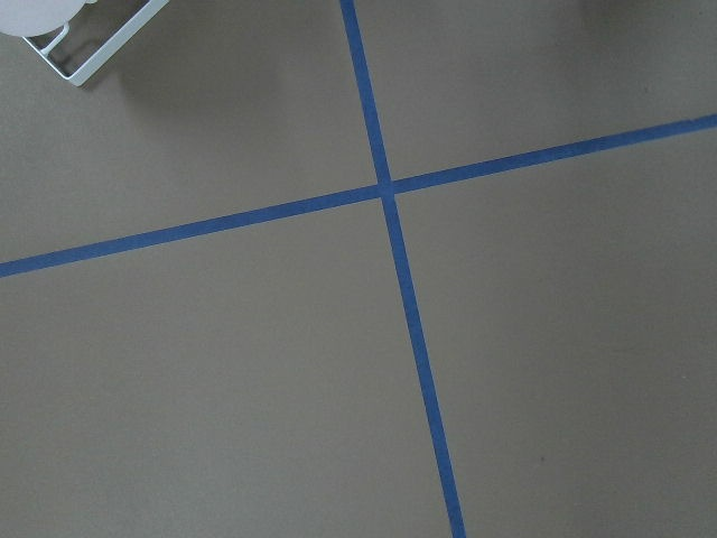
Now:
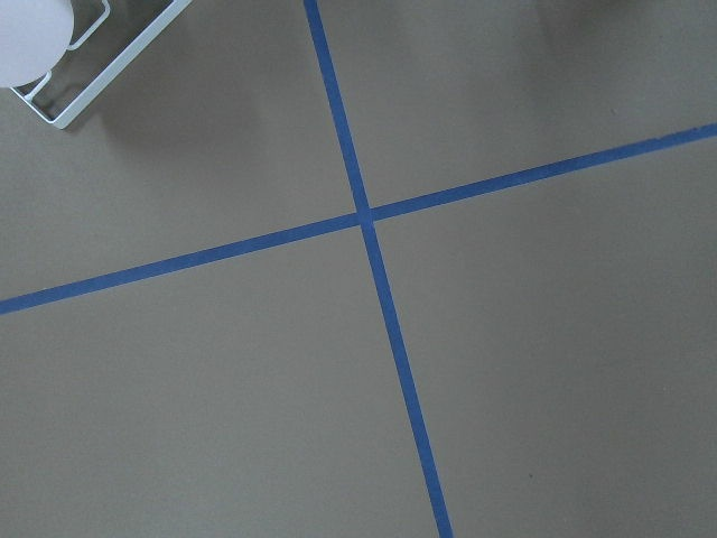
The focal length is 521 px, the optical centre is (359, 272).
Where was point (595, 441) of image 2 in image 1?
[611, 427]
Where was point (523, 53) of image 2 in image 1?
[557, 25]
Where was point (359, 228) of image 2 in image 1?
[379, 200]
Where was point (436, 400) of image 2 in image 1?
[451, 379]
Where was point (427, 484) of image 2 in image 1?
[438, 464]
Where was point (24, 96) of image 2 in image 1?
[40, 50]
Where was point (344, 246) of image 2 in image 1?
[364, 218]
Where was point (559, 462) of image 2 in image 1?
[573, 447]
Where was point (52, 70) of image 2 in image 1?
[69, 22]
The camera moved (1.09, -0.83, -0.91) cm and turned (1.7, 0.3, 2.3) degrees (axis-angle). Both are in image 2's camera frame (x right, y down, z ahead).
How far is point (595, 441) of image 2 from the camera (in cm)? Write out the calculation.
Same point in image 1: (611, 427)
Lens distortion: small
Corrected for the turn = (611, 427) rotated by (-1.7, -0.3, -2.3) degrees = (616, 433)
Shift in x = 616 - 595 = 21 px
Pixels from centre = 616 - 359 = 257 px
Depth = (focal length × move right - pixels from centre × move ahead) / shift = (521 × 1.09 - 257 × (-0.91)) / 21 = (567.89 - (-233.87)) / 21 = 801.76 / 21 = 38.2 cm
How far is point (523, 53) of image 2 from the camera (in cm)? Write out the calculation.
Same point in image 1: (557, 25)
Lens distortion: small
Corrected for the turn = (557, 25) rotated by (-1.7, -0.3, -2.3) degrees = (542, 37)
Shift in x = 542 - 523 = 19 px
Pixels from centre = 542 - 359 = 183 px
Depth = (focal length × move right - pixels from centre × move ahead) / shift = (521 × 1.09 - 183 × (-0.91)) / 19 = (567.89 - (-166.53)) / 19 = 734.42 / 19 = 38.7 cm
